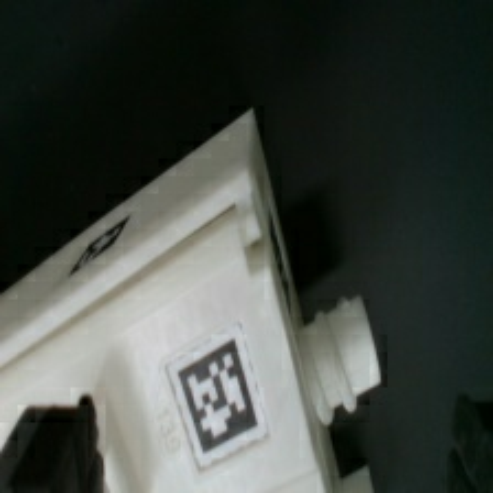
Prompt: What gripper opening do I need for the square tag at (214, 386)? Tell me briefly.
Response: 2.5 centimetres, roughly.

